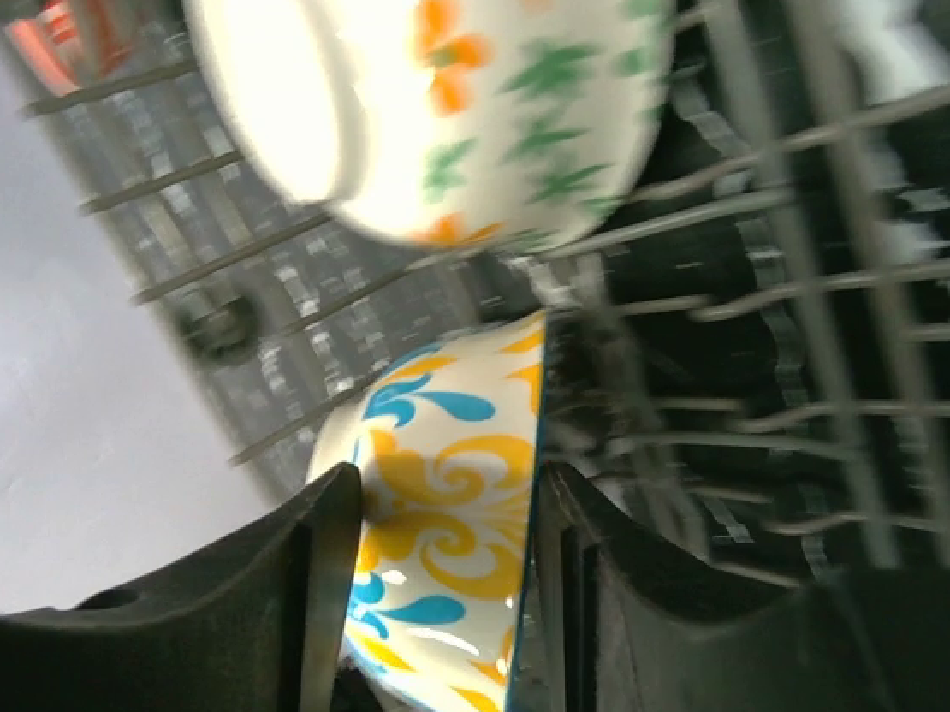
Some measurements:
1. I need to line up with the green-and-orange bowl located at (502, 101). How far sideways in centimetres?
1.2 to the right
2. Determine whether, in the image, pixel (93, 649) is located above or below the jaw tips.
below
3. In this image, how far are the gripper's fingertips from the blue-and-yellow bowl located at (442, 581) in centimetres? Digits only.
2.5
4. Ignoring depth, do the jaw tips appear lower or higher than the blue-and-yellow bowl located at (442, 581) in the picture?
higher
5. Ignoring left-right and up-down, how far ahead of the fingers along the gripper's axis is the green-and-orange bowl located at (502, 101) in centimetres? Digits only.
4.0
